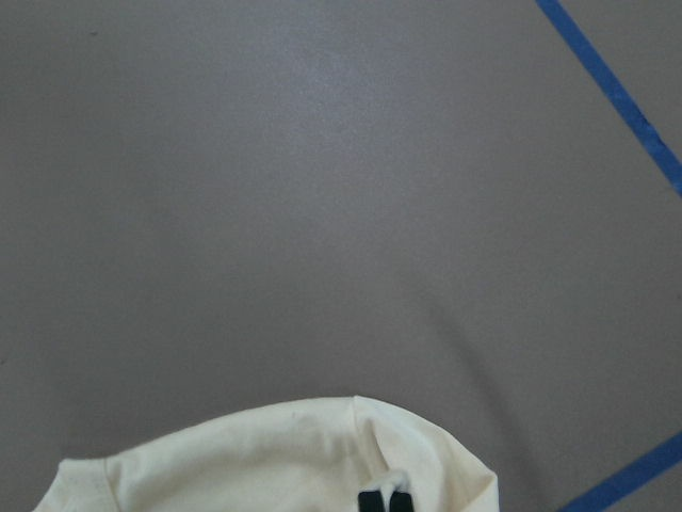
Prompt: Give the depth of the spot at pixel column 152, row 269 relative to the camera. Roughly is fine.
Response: Approx. 239 mm

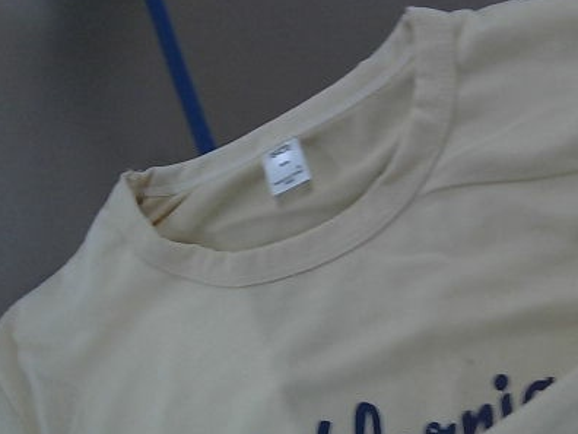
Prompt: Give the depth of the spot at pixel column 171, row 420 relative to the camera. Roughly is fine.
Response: Approx. 350 mm

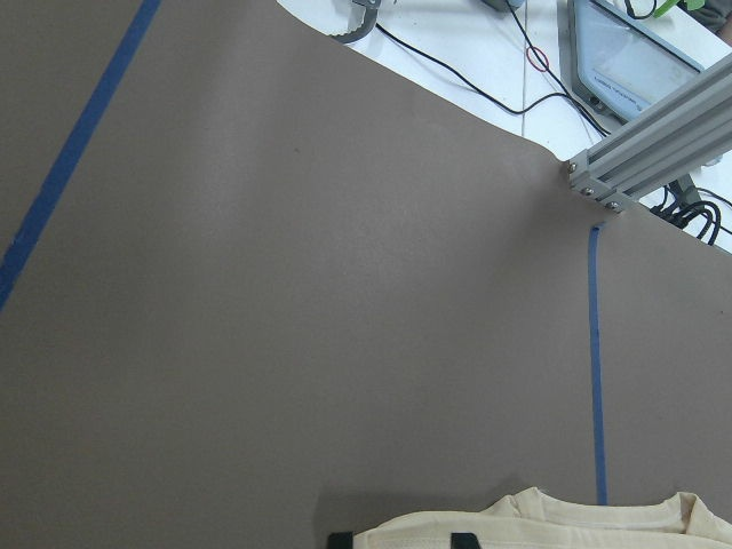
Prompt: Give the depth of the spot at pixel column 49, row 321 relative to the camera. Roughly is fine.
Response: Approx. 260 mm

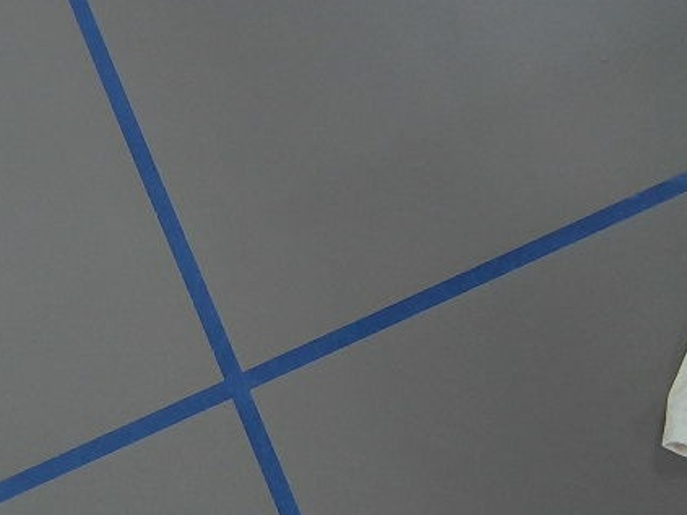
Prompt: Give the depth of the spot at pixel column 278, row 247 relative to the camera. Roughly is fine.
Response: Approx. 410 mm

